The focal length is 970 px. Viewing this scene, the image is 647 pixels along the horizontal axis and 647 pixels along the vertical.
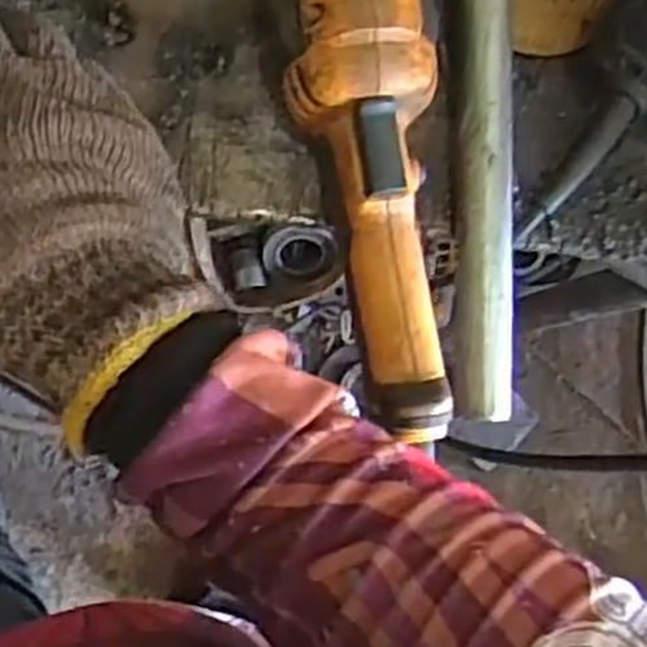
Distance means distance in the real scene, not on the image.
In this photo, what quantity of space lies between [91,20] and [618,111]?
0.227 m

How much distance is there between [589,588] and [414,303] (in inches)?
5.00

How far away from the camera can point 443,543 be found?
28.9 centimetres

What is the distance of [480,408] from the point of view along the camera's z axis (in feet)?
1.315

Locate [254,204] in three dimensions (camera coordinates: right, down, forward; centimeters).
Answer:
(-2.9, -5.1, 41.0)

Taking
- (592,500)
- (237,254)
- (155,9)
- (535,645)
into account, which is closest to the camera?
(535,645)

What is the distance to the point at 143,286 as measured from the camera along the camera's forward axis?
0.318 metres

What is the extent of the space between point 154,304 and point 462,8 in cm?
19.8

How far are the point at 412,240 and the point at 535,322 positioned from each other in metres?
0.932

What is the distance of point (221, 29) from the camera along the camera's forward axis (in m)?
0.416

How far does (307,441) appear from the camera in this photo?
0.302 meters

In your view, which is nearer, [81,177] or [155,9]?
[81,177]

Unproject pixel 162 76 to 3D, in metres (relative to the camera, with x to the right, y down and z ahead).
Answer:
(-0.069, -0.106, 0.409)

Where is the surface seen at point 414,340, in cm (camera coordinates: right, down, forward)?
(3.4, 0.6, 36.8)

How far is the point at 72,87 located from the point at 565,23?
22.4cm

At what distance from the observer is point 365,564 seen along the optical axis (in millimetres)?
287

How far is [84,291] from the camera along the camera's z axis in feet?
1.019

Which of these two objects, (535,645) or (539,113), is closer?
(535,645)

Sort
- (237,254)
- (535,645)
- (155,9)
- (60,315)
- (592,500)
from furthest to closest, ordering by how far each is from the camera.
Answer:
(592,500) > (237,254) > (155,9) > (60,315) > (535,645)

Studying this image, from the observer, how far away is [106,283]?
314mm

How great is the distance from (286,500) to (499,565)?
6.5 cm

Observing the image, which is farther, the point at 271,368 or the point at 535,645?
the point at 271,368

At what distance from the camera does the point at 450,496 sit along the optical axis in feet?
0.991
